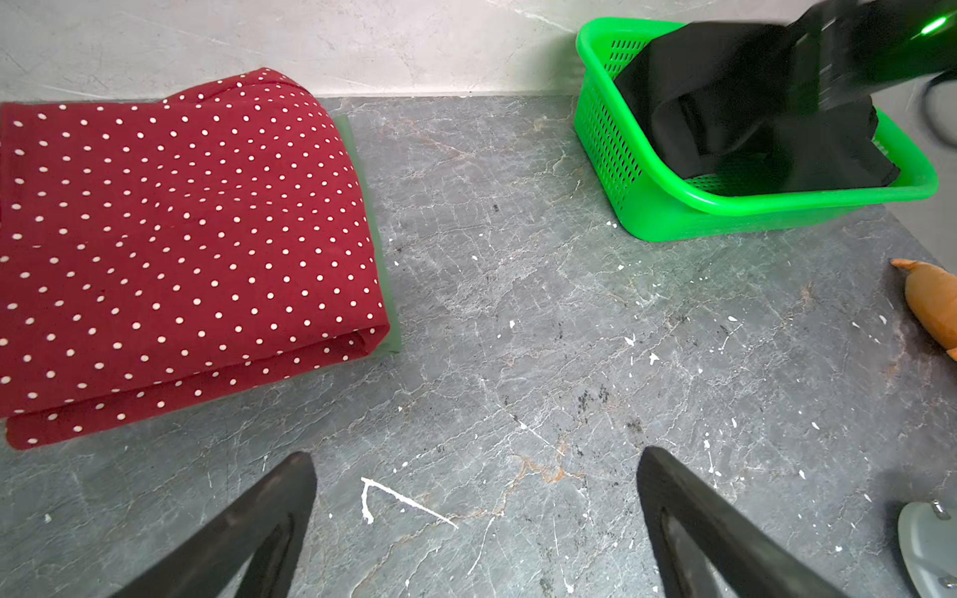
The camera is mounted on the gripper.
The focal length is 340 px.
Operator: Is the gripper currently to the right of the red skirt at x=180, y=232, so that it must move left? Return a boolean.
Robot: True
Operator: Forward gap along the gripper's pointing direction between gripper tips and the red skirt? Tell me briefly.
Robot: 13.2 centimetres along the approach axis.
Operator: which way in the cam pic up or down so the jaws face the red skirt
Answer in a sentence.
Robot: It has to go up to point at the red skirt.
